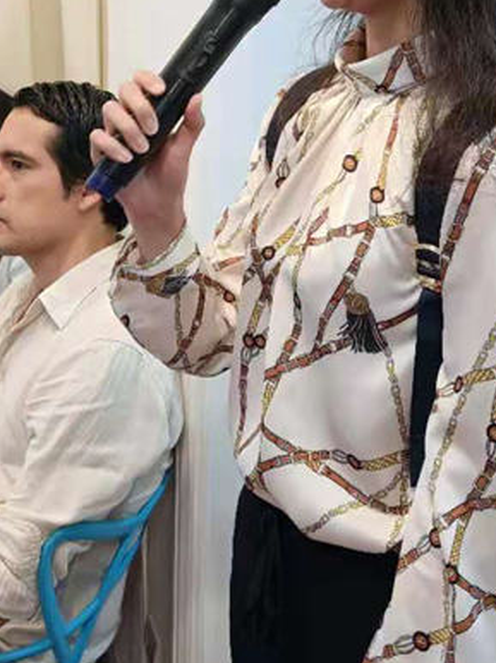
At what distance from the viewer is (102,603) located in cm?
144

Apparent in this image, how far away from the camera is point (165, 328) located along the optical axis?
102cm

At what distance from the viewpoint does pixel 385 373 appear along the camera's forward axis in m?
0.80

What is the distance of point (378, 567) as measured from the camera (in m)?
0.88

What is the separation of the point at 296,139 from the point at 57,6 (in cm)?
130

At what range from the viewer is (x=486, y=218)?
0.71 meters

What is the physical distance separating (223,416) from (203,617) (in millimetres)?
267

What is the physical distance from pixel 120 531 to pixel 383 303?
677mm

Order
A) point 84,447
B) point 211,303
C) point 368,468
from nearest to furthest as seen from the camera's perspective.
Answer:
point 368,468, point 211,303, point 84,447

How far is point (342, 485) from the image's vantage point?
33.6 inches

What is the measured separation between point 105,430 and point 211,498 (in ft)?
0.59

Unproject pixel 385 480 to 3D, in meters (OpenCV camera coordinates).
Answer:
(0.10, 0.11, 0.85)

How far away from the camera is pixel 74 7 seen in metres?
2.02

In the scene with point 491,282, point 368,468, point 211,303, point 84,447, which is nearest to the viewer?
point 491,282

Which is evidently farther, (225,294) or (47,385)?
(47,385)

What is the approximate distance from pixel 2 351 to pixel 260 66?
0.57 meters

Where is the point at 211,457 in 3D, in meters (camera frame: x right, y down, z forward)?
(-0.05, 0.16, 1.40)

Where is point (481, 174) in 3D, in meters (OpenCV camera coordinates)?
(0.15, -0.10, 0.71)

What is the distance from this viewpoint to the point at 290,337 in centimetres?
84

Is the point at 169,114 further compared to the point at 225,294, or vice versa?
the point at 225,294

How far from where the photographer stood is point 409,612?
769 millimetres

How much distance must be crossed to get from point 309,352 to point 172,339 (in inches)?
9.0

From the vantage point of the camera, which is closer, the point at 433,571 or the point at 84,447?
the point at 433,571
